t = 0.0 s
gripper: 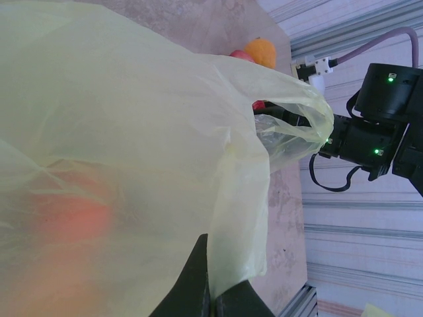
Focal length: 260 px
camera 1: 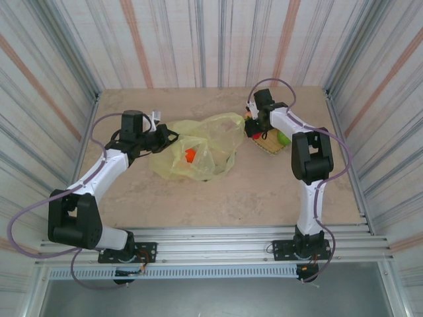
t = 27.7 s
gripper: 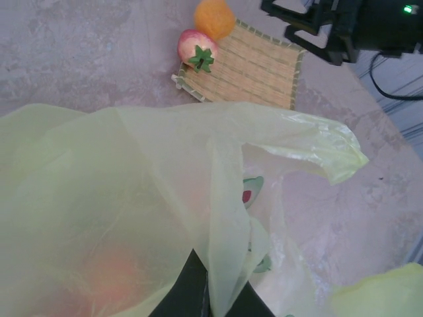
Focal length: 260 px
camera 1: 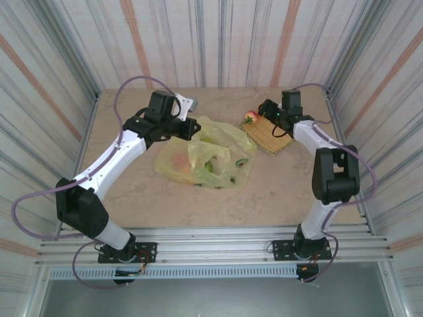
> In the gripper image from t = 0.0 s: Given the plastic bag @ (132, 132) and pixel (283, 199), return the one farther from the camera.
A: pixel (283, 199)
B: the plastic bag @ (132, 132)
A
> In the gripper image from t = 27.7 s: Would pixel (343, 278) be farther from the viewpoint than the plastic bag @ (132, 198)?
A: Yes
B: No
A
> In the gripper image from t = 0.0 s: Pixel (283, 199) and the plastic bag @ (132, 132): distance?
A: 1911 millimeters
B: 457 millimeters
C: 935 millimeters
B
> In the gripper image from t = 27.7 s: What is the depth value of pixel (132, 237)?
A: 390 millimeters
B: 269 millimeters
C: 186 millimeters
B
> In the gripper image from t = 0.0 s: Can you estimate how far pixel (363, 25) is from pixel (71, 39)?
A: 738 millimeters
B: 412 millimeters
A
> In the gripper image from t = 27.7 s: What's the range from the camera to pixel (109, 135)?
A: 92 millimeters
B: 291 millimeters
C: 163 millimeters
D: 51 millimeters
B
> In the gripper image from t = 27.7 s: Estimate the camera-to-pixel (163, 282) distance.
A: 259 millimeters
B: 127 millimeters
A
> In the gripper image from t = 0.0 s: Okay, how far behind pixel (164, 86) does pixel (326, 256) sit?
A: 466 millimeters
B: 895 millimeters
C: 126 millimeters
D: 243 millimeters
A
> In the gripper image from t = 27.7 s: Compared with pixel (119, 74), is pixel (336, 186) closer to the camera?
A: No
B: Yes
A
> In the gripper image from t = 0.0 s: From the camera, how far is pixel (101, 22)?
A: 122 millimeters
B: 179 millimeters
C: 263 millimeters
C
